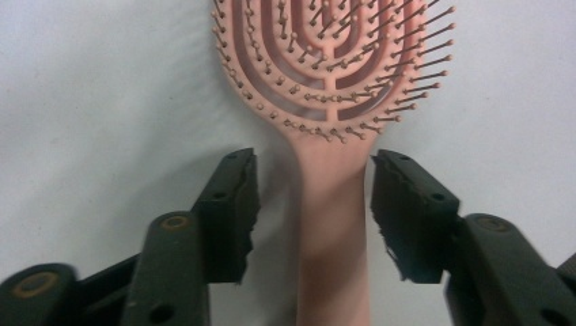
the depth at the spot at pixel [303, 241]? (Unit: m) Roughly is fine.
0.09 m.
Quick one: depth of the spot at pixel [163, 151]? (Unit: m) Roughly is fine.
0.11 m.
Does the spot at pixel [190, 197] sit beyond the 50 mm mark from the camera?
Yes.
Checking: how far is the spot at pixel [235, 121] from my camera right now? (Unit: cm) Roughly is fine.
11 cm.
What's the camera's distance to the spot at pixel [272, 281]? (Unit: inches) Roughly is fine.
5 in.
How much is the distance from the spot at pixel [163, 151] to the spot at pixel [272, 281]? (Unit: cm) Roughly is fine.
7 cm.
